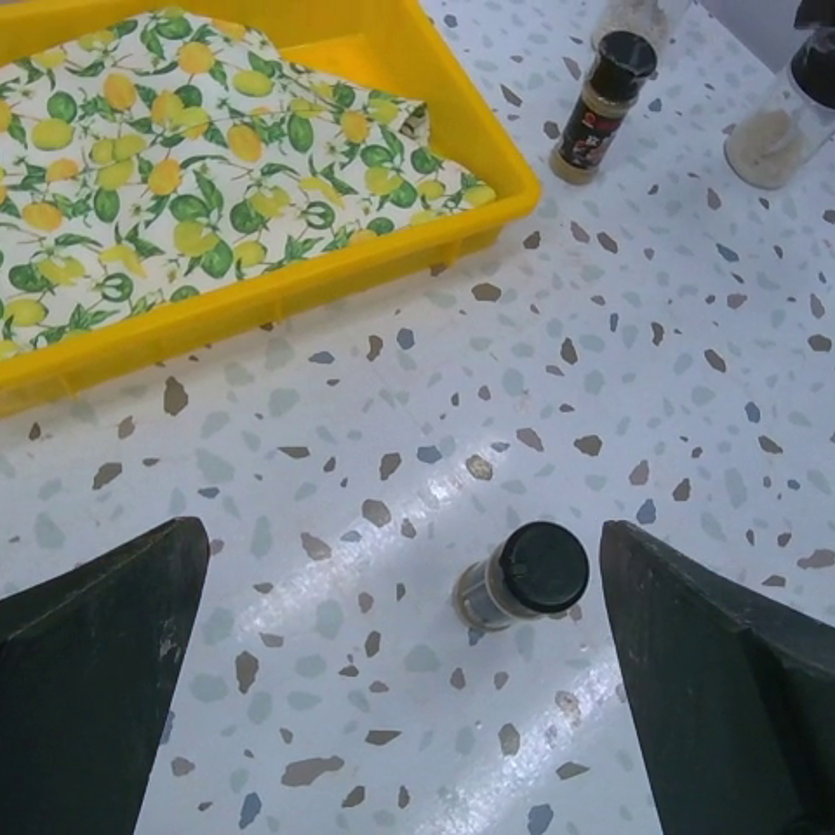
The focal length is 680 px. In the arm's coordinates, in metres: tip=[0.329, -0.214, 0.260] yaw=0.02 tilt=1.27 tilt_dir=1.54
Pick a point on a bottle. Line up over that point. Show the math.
Bottle: pixel (623, 68)
Where the gripper would land: (342, 651)
Offset right in the picture ≈ 0.154 m
Offset up in the picture ≈ 0.350 m
Picture right, in the arm's axes = (cos(yaw), sin(yaw)) = (cos(0.02), sin(0.02)) = (1.000, 0.020)
Picture up, in the arm's axes = (-sin(yaw), cos(yaw)) = (-0.020, 1.000)
Move = offset right * picture right + offset up * picture up = 0.154 * (1.000, 0.020) + 0.350 * (-0.020, 1.000) = (0.147, 0.353) m
Target = tip + move = (0.329, -0.214) + (0.147, 0.353) = (0.476, 0.139) m
Distance to move = sqrt(0.147^2 + 0.353^2) = 0.382 m
Already lined up (within 0.02 m)? 0.382 >= 0.02, so no
